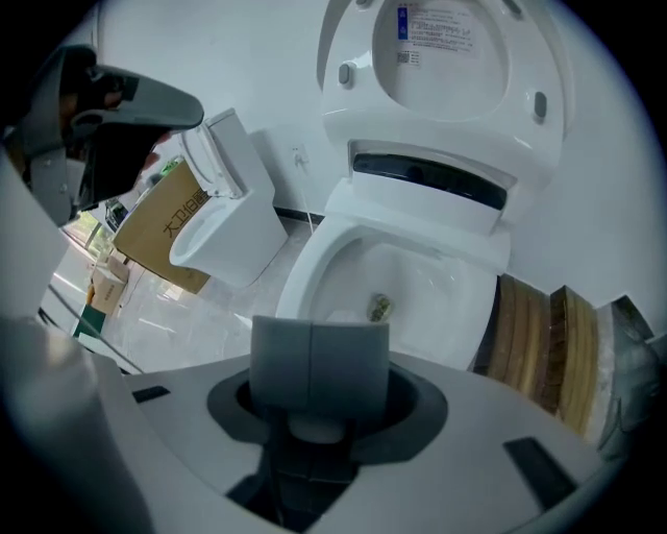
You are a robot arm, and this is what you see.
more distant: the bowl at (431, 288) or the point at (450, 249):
bowl at (431, 288)
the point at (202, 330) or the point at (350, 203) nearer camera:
point at (350, 203)
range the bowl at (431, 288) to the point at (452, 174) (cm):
26.1
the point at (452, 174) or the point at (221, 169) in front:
point at (452, 174)
